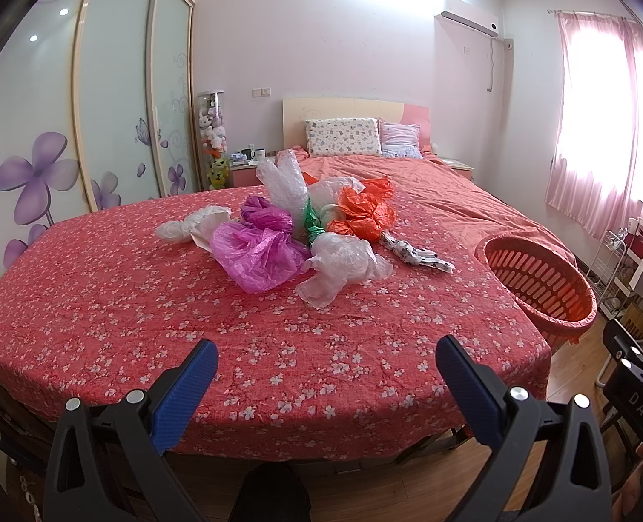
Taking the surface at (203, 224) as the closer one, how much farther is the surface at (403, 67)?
Approx. 1728 mm
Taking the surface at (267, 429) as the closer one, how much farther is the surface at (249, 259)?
Approx. 105 mm
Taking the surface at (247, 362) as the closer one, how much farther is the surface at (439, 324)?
Approx. 38 mm
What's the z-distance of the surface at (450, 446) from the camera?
Approx. 644 mm
